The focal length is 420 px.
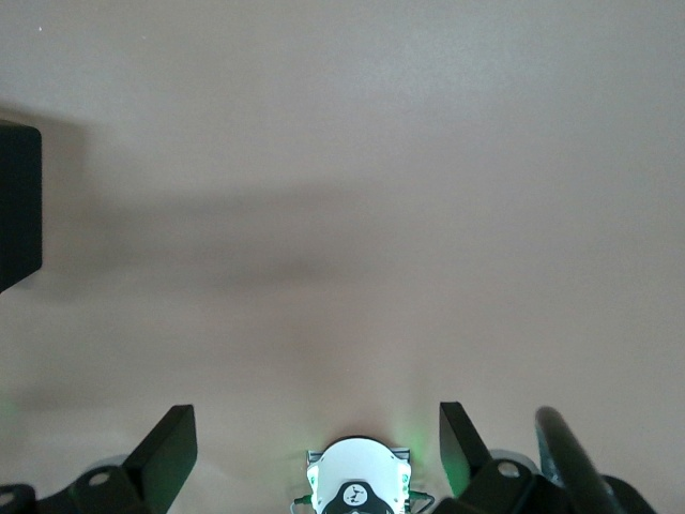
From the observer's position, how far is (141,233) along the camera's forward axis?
0.636 meters

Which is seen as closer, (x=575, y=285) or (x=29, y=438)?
(x=575, y=285)

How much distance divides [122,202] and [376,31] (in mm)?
440

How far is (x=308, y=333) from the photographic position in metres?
0.677

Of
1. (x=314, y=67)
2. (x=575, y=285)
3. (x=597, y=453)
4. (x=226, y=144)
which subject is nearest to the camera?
(x=314, y=67)

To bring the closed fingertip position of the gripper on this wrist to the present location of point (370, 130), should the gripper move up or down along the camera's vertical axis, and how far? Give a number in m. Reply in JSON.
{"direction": "up", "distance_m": 0.238}

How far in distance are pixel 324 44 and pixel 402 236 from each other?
0.929 feet

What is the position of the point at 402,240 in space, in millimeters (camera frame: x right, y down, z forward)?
(86, -27, 620)

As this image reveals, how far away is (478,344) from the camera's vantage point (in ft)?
2.192

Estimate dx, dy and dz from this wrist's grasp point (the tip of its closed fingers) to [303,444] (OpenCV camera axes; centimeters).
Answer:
(-6.5, 27.8, 58.5)

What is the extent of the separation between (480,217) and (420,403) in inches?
13.06

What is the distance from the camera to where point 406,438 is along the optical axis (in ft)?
2.409

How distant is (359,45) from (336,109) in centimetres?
8.5

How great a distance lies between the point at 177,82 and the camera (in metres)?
0.564

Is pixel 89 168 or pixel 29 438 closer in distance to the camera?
pixel 89 168

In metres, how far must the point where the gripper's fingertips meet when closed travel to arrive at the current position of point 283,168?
0.477

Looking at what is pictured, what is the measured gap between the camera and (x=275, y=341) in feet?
2.243

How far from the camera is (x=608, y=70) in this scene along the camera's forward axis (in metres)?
0.536

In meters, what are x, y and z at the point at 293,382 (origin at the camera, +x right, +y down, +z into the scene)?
(-0.088, 0.212, 0.707)

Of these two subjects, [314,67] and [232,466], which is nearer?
[314,67]

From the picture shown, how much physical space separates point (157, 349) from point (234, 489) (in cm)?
32.3

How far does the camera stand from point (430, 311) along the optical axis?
65.4 cm

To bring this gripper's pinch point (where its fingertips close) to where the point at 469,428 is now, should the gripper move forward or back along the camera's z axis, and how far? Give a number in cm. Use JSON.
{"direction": "back", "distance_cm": 3.9}

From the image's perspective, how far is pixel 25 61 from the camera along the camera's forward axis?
56.5 cm

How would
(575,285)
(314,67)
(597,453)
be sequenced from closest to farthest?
1. (314,67)
2. (575,285)
3. (597,453)

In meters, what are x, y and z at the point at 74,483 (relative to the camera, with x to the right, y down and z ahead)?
(-0.068, 0.057, 0.103)

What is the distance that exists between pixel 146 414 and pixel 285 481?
28.5 cm
